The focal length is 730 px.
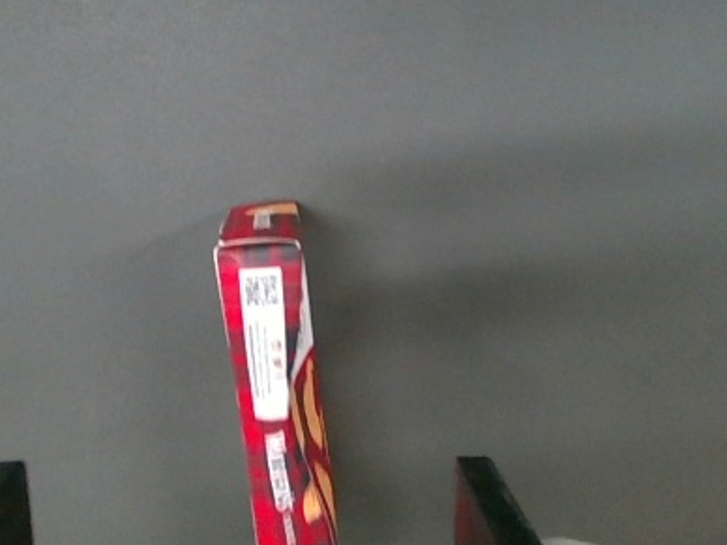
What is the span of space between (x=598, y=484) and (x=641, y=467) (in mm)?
30

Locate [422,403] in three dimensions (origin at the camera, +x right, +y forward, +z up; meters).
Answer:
(0.036, 0.475, -0.083)

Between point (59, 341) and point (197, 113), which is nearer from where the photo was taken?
point (197, 113)

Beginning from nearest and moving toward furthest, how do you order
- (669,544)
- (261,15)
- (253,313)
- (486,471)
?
(486,471), (253,313), (261,15), (669,544)

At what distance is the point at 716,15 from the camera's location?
42.0 centimetres

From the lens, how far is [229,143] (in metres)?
0.42

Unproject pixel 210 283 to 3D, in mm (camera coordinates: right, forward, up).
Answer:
(-94, 442, -7)

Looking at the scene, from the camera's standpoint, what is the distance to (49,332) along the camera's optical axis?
44.1 centimetres

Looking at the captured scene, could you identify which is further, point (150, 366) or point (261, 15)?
point (150, 366)

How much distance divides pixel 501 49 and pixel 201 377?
26.8 cm

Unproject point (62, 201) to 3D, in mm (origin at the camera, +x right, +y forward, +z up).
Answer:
(-180, 419, 43)

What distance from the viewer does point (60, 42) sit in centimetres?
39.3

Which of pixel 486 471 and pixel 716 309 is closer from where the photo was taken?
pixel 486 471

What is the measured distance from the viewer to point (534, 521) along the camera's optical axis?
0.51m

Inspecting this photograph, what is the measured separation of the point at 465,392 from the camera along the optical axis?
47.5 centimetres

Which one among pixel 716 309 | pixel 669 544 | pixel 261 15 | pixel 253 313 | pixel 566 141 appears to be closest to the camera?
pixel 253 313

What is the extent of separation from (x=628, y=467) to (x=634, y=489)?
0.058ft

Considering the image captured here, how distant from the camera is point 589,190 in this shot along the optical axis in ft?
1.45

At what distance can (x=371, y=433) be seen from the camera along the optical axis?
478 millimetres

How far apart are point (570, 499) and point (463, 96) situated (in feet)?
0.90

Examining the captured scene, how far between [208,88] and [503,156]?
176mm

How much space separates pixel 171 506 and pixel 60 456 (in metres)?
0.08

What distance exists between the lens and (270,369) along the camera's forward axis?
13.04 inches
